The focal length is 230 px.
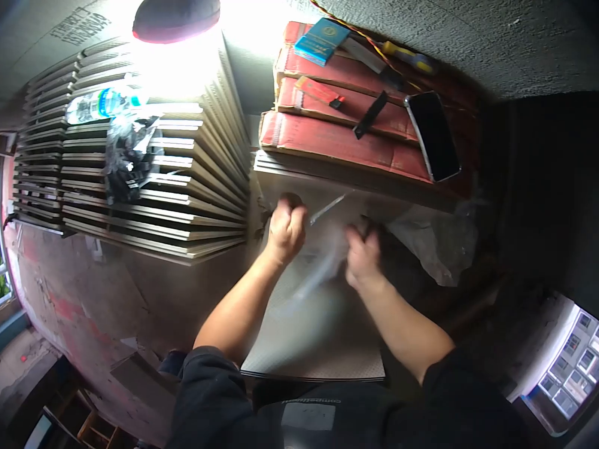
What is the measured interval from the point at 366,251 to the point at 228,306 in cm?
25.4

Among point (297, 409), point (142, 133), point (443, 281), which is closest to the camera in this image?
point (297, 409)

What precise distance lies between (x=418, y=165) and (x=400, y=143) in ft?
0.156

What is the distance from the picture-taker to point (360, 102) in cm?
33.5

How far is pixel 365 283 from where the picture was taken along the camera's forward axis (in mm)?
401

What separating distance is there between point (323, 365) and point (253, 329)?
0.940ft

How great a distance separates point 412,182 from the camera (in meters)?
0.363

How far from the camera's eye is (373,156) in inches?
13.77

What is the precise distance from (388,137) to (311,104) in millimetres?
137

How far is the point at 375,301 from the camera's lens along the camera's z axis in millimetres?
387

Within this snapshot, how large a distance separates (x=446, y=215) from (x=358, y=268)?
0.333 m

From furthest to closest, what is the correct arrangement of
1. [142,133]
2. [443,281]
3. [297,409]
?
[443,281] > [142,133] > [297,409]

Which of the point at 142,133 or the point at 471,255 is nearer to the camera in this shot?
the point at 142,133

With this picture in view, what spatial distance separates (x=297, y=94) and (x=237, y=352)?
424 mm

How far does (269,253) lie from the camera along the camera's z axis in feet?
1.304

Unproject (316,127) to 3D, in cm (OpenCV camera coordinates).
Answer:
(2.6, -15.0, 33.7)

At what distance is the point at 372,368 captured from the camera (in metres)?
0.527

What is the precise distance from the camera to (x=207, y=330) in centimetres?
32.6

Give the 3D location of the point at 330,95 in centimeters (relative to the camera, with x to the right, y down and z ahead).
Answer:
(4.8, -19.9, 31.5)

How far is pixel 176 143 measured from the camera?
1.113ft

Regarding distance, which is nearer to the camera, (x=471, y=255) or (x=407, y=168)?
(x=407, y=168)

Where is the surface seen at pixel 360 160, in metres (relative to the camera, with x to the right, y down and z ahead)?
(0.095, -0.100, 0.342)
